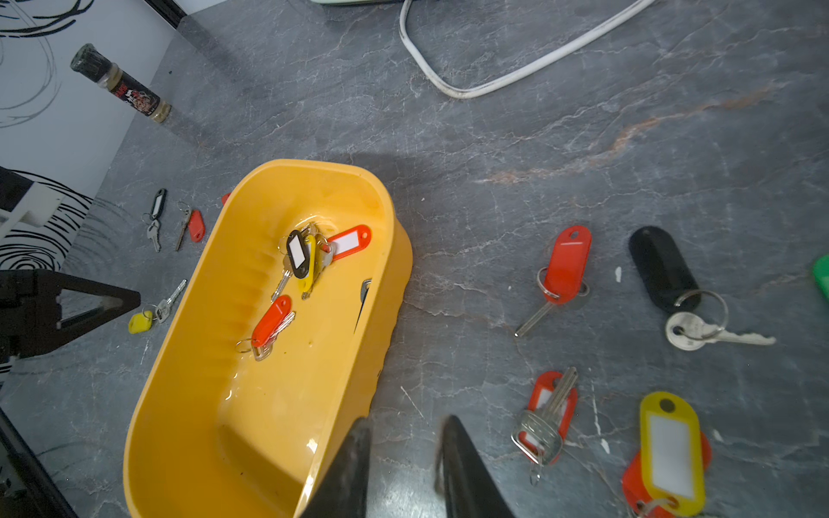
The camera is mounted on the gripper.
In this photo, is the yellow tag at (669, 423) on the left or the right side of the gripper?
right
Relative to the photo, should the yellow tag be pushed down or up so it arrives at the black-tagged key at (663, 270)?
up
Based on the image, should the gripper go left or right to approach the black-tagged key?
right
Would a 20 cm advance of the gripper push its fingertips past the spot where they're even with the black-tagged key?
Yep
